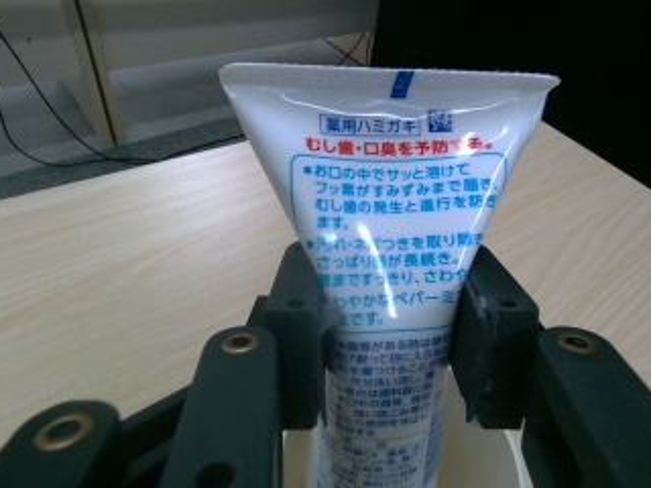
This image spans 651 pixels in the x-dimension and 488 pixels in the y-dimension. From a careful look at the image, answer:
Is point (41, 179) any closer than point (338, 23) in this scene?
Yes

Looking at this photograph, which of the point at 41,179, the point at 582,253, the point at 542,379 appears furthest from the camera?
the point at 41,179

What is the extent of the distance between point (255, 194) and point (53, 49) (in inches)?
44.87

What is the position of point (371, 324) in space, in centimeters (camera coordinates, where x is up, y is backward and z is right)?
(-1.6, -8.5, 0.9)

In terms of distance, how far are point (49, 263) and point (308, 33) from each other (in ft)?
5.174

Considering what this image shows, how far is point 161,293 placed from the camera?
277 mm

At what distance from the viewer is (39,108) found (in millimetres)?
1445

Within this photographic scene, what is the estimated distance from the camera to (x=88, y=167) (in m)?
1.338

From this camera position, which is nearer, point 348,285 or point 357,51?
point 348,285

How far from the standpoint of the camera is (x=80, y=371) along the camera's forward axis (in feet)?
0.781

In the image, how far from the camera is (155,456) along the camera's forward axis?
0.212 ft

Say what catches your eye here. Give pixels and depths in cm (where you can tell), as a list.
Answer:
- toothpaste tube [389,171]: 8.4 cm
- white cup [495,458]

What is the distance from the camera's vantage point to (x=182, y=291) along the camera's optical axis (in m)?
0.280

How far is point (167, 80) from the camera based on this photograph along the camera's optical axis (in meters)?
1.737

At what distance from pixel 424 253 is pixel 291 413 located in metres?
0.039

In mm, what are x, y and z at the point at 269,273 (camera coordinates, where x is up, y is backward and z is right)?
(-20, -299, -37)

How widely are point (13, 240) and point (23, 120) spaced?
54.22 inches

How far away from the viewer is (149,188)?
0.343m
